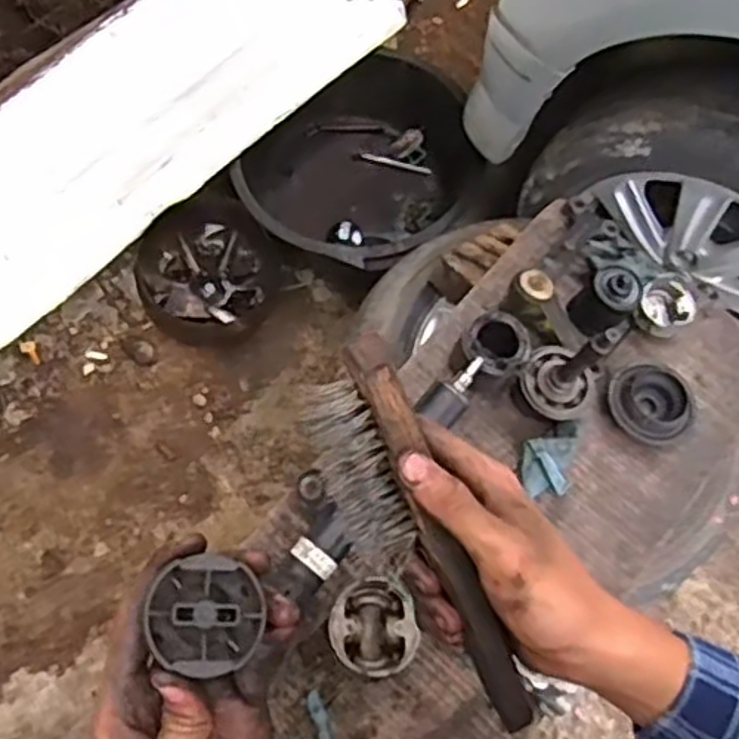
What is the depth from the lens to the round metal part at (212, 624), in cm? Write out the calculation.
Opposite edges: (204, 551), (204, 681)
Physical span parallel to the image plane: about 5.2 cm
Apparent span = 681 - 551 = 130 px
Focal length: about 850 px
Distance from the camera = focal length * physical span / apparent span = 850 * 5.2 / 130 = 34.0 cm
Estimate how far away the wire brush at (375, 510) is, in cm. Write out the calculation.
Opposite edges: (349, 343), (509, 731)
Physical span parallel to the image plane: about 19.2 cm
Apparent span = sqrt((509 - 349)^2 + (731 - 343)^2) = 420 px
Distance from the camera = focal length * physical span / apparent span = 850 * 19.2 / 420 = 38.9 cm
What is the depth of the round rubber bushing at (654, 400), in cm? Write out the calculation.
Opposite edges: (606, 404), (693, 404)
Physical span parallel to the image plane: about 10.0 cm
Apparent span = 693 - 606 = 87 px
Distance from the camera = focal length * physical span / apparent span = 850 * 10.0 / 87 = 97.7 cm
